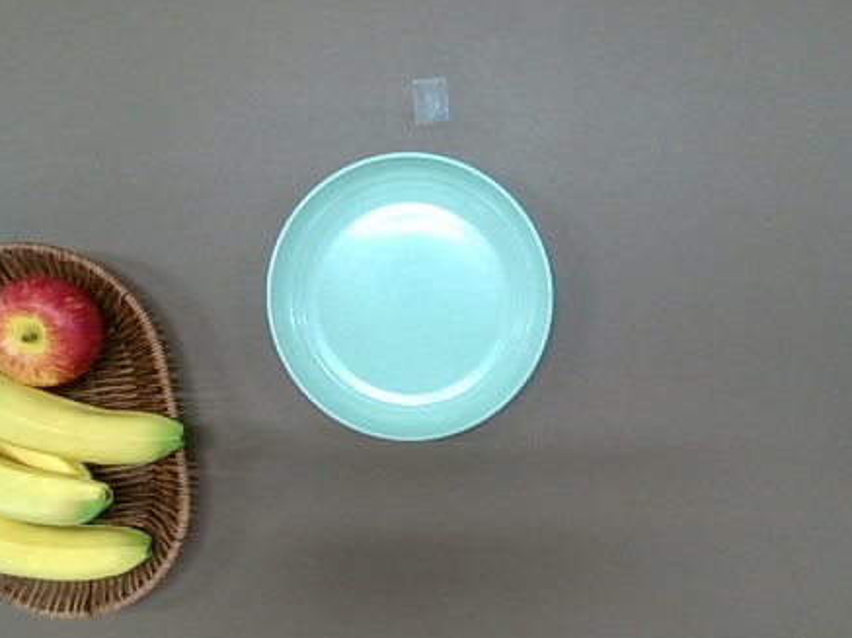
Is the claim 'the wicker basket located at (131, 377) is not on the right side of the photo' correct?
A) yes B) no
A
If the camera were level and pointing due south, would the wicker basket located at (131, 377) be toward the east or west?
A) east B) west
A
